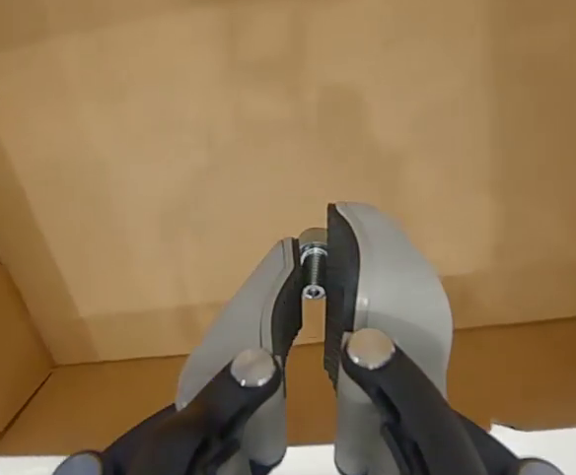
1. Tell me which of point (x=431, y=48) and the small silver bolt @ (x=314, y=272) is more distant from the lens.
point (x=431, y=48)
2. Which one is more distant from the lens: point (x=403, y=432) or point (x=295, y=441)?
point (x=295, y=441)
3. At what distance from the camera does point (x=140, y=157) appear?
220 mm
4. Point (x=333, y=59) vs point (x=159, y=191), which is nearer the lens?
point (x=333, y=59)
